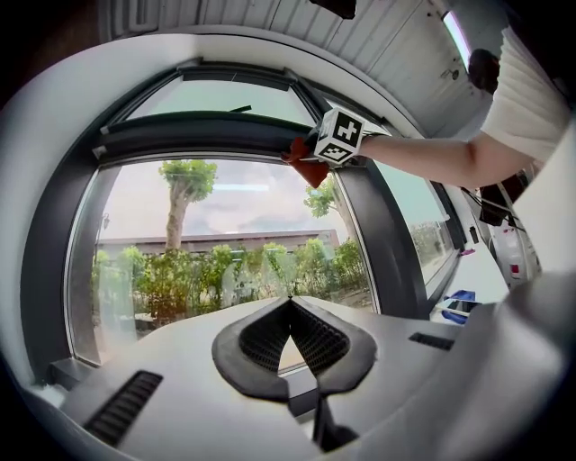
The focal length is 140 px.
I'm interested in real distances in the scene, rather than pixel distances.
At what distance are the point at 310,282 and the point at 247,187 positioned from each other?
0.315 m

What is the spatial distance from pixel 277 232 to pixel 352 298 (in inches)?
11.50

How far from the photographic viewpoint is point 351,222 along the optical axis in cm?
43.2

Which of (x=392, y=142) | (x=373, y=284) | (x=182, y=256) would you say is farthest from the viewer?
(x=373, y=284)

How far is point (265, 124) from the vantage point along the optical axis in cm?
35.8

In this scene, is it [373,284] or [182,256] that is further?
[373,284]

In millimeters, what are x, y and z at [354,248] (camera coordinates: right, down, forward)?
(212, 63, 412)

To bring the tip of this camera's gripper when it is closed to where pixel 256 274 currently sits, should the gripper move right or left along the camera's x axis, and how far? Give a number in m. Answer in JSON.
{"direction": "left", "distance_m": 0.083}

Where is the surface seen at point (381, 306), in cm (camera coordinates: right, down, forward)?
(27.0, 22.8, 32.0)

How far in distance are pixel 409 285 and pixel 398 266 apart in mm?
56

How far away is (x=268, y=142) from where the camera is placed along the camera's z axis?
379mm

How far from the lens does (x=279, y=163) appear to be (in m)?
0.431

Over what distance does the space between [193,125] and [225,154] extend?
0.130 m

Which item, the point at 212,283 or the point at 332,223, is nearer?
the point at 212,283

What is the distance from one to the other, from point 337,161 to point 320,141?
0.198ft

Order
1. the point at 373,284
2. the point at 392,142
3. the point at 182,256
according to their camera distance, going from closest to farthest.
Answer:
1. the point at 392,142
2. the point at 182,256
3. the point at 373,284

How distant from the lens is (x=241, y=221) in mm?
338

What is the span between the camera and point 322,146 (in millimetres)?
225

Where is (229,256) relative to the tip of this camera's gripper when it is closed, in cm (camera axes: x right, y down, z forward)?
(-14.8, 1.2, 19.3)

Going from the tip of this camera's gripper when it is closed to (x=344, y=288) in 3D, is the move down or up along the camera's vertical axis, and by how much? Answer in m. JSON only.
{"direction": "down", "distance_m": 0.120}

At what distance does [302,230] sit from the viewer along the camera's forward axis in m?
0.383

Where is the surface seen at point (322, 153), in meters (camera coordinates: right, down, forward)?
(0.069, -0.152, 0.250)

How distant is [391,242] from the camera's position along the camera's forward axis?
1.016ft

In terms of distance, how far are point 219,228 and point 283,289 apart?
21.8 centimetres

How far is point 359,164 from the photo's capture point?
0.306 meters

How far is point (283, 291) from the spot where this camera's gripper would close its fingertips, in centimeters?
22.7

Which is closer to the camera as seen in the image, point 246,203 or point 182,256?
point 182,256
